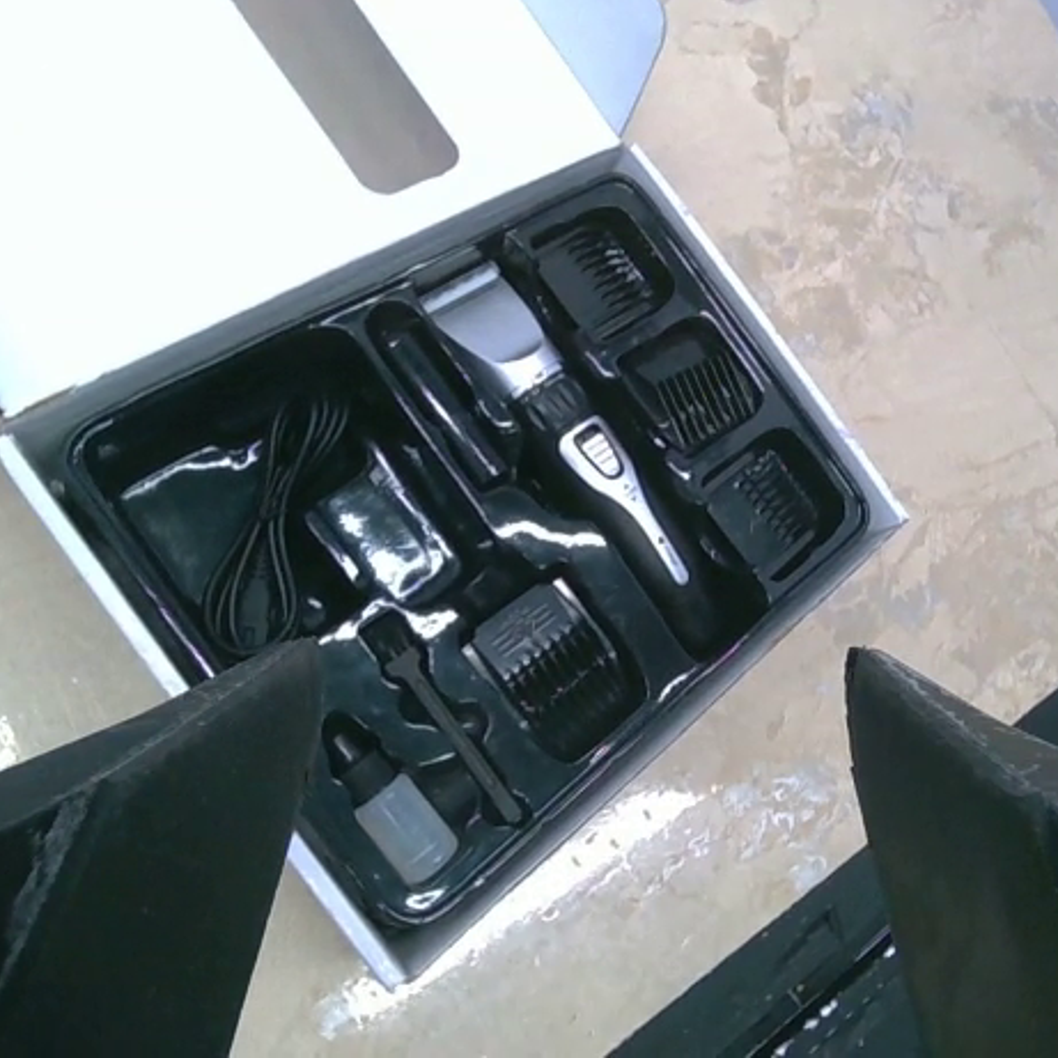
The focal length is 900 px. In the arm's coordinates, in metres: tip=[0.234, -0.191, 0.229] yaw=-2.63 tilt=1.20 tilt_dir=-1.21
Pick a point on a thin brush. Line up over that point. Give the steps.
Thin brush: at (444, 726)
Spot straight below the gripper: (415, 743)
Error right in the image ~ 0.009 m
Error up in the image ~ 0.006 m
Image right, in the arm's axes = (cos(yaw), sin(yaw)) = (cos(-2.63), sin(-2.63)) = (-0.872, -0.490)
Image up, in the arm's axes = (-sin(yaw), cos(yaw)) = (0.490, -0.872)
Move = error right * image right + error up * image up = 0.009 * (-0.872, -0.490) + 0.006 * (0.490, -0.872) = (-0.005, -0.010) m
New position = tip + move = (0.234, -0.191) + (-0.005, -0.010) = (0.229, -0.201) m
Distance to move = sqrt((-0.005)**2 + (-0.010)**2) = 0.011 m
Lined up to begin with (within 0.02 m)? 0.011 < 0.02, so yes
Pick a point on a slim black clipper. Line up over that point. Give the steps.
Slim black clipper: at (572, 428)
Spot straight below the gripper: (415, 743)
Error right in the image ~ 0.052 m
Error up in the image ~ 0.121 m
Image right, in the arm's axes = (cos(yaw), sin(yaw)) = (cos(-2.63), sin(-2.63)) = (-0.872, -0.490)
Image up, in the arm's axes = (-sin(yaw), cos(yaw)) = (0.490, -0.872)
Move = error right * image right + error up * image up = 0.052 * (-0.872, -0.490) + 0.121 * (0.490, -0.872) = (0.014, -0.131) m
New position = tip + move = (0.234, -0.191) + (0.014, -0.131) = (0.248, -0.322) m
Distance to move = sqrt(0.014**2 + (-0.131)**2) = 0.132 m
Lined up to begin with (within 0.02 m)? 0.132 >= 0.02, so no
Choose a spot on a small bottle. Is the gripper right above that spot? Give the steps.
Small bottle: at (398, 808)
Spot straight below the gripper: (415, 743)
Error right in the image ~ -0.004 m
Error up in the image ~ -0.021 m
Image right, in the arm's axes = (cos(yaw), sin(yaw)) = (cos(-2.63), sin(-2.63)) = (-0.872, -0.490)
Image up, in the arm's axes = (-sin(yaw), cos(yaw)) = (0.490, -0.872)
Move = error right * image right + error up * image up = -0.004 * (-0.872, -0.490) + (-0.021) * (0.490, -0.872) = (-0.007, 0.020) m
New position = tip + move = (0.234, -0.191) + (-0.007, 0.020) = (0.227, -0.171) m
Distance to move = sqrt((-0.007)**2 + 0.020**2) = 0.021 m
Lined up (within 0.02 m)? 0.021 >= 0.02, so no
